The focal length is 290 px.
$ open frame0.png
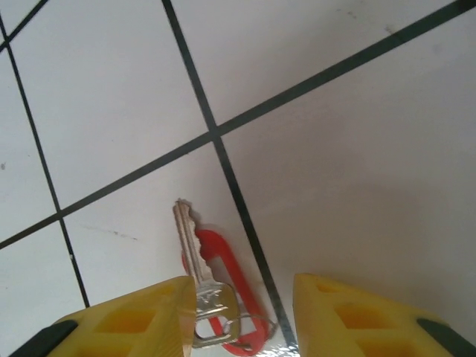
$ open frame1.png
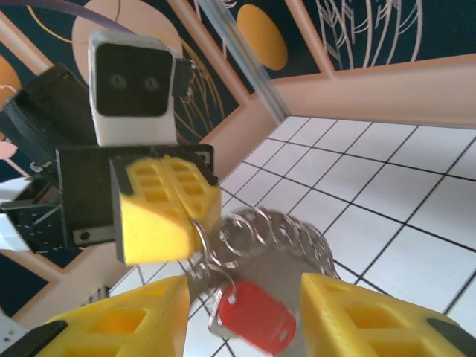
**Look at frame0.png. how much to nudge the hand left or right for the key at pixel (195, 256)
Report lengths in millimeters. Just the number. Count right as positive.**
-19

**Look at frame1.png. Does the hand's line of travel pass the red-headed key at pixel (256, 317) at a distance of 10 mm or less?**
Nope

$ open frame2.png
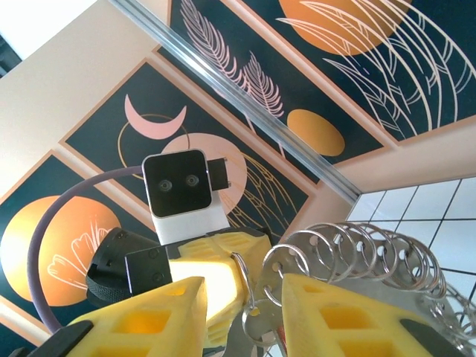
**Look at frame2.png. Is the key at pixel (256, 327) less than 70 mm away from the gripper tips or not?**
Yep

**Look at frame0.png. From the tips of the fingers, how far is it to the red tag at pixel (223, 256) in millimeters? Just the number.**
18

